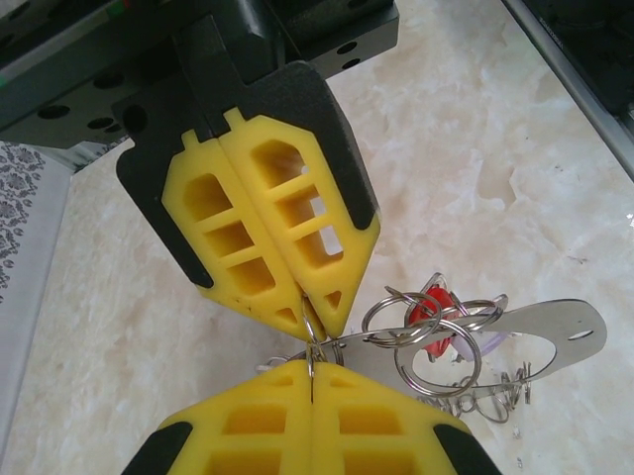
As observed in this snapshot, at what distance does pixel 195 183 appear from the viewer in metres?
0.090

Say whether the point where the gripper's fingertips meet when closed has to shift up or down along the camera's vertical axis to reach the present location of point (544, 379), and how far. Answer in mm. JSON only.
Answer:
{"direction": "down", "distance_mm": 50}

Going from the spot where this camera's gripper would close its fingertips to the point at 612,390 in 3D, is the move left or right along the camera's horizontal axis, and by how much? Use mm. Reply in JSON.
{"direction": "right", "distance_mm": 168}

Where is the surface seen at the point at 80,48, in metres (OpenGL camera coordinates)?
(-0.048, 0.040, -0.080)

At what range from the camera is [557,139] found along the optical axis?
28.8 centimetres

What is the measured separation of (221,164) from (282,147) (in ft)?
0.046

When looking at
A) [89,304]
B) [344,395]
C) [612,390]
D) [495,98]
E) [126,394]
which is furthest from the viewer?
[89,304]

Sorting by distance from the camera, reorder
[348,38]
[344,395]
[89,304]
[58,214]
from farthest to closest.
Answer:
1. [58,214]
2. [89,304]
3. [348,38]
4. [344,395]

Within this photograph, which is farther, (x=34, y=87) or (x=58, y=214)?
(x=58, y=214)

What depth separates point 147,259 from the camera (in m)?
0.491

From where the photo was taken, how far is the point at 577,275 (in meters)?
0.246

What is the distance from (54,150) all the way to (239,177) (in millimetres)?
808

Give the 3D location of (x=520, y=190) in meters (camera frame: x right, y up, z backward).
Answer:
(0.155, 0.037, -0.286)

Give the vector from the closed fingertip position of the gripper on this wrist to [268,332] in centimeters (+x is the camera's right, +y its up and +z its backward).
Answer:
(-3.8, -4.9, -25.7)

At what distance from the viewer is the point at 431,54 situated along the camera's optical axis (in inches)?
15.15

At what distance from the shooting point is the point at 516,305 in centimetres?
25.8

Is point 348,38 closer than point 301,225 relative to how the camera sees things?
No

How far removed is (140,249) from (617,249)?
1.621 ft

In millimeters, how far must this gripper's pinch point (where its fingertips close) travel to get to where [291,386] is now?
17

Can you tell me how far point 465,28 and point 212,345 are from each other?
0.396m

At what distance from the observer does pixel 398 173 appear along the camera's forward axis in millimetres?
348

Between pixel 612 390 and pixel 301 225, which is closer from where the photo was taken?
pixel 301 225

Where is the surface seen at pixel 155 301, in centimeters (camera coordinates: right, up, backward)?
(-18.0, -7.0, -45.0)

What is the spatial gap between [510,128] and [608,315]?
158 mm

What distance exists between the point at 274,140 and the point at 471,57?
35.0cm

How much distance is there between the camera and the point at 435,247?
30.2cm

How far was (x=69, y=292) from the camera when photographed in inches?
21.90
